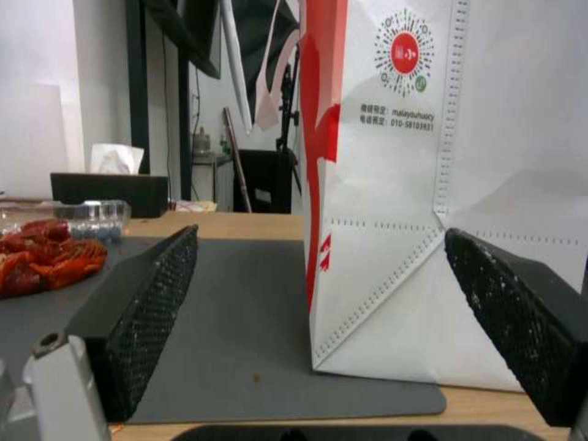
Next, the distance between point (185, 75) and the bag located at (441, 201). I need it in cm. Answer in a sentence.
Answer:
The distance is about 131.4cm.
Need depth of point (95, 39) from the camera. I need it in cm. Tell me briefly.
Answer:
Depth: 81.2cm.
What's the extra depth of point (390, 286) beyond point (86, 409), in cm? Tell me briefly.
Answer:
Roughly 17.4cm.
From the camera, how far is point (185, 75), in cm? Tell me briefly.
Answer:
About 130.5cm.
Which one's further back, point (201, 380) or point (109, 134)? Answer in a sentence.
Answer:
Point (109, 134) is more distant.
